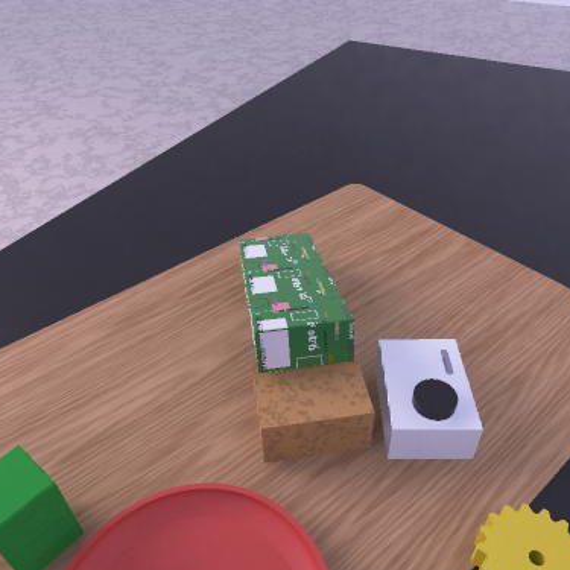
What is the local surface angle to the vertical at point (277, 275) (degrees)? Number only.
76

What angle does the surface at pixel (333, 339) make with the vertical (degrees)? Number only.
14

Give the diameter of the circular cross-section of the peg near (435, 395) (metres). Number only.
0.024

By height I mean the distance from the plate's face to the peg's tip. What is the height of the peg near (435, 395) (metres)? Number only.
0.006

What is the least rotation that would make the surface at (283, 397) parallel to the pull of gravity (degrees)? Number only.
90

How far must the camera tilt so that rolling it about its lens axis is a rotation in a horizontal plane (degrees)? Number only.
50

